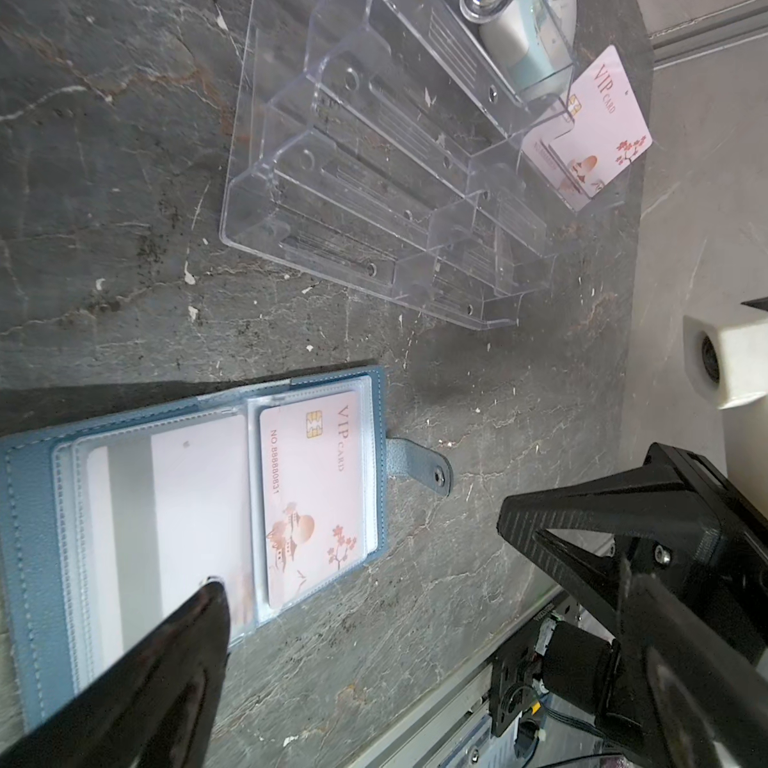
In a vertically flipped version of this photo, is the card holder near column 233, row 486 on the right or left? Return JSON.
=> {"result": "left"}
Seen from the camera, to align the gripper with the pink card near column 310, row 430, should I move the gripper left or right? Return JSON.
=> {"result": "left"}
